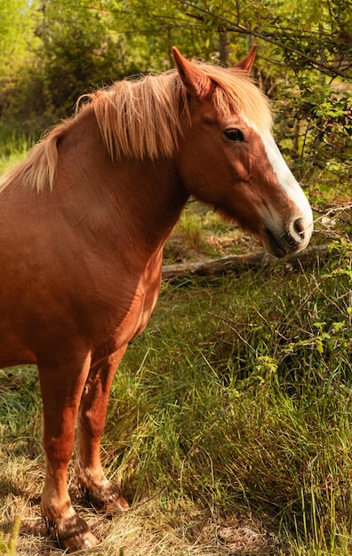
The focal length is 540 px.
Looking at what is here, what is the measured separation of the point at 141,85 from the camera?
216 cm

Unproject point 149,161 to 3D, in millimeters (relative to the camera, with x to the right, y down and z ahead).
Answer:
(-106, -472, 2160)

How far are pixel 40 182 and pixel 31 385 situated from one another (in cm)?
176

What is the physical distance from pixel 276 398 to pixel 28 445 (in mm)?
1441

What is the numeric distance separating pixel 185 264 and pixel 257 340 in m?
1.53

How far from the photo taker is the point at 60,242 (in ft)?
6.97

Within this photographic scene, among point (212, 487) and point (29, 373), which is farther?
point (29, 373)

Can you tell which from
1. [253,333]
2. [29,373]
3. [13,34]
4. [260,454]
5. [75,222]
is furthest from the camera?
[13,34]

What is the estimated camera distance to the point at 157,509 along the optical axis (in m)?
2.58

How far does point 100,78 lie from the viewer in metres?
10.1

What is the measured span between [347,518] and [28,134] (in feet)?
33.7

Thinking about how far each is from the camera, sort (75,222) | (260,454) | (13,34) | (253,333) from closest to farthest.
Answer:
1. (75,222)
2. (260,454)
3. (253,333)
4. (13,34)

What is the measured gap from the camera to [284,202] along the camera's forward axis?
2.01 metres

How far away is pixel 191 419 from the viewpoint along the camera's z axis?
2.86 meters

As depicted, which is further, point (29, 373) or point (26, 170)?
point (29, 373)

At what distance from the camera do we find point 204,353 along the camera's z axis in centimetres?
331

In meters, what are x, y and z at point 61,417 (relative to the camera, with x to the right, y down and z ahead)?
(-0.49, 0.60, 2.31)

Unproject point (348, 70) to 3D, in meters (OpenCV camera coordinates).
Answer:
(1.07, -1.29, 3.31)

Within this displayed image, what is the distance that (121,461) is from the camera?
9.53 feet

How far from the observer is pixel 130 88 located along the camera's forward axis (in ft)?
7.09

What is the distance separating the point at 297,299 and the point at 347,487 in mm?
1100

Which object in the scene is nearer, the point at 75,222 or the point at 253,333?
the point at 75,222

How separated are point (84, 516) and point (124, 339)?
1.03 metres
